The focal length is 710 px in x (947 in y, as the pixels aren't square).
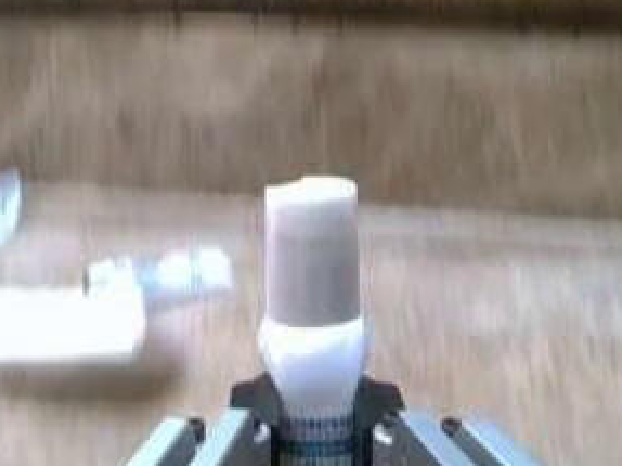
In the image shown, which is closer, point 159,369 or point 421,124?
point 159,369

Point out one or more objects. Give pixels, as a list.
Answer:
- bottle (308, 291)

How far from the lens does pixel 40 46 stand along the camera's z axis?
2.131ft

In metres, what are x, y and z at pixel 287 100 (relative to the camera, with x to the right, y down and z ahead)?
(-0.023, -0.090, 0.631)

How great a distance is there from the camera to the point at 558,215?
2.064ft

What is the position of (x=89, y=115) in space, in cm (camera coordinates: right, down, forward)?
(-21.3, -8.4, 66.1)

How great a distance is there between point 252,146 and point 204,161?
4.8cm

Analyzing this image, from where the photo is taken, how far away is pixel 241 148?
2.132 feet

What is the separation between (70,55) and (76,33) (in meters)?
0.02

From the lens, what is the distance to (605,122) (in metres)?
0.60

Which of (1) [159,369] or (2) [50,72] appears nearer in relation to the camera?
(1) [159,369]

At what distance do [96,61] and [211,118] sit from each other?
116 mm

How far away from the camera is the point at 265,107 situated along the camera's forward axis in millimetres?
635

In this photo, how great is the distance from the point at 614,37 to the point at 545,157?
9.1 cm

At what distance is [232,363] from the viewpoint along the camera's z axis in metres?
0.47

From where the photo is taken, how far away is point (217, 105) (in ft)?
2.10

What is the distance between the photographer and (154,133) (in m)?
0.66
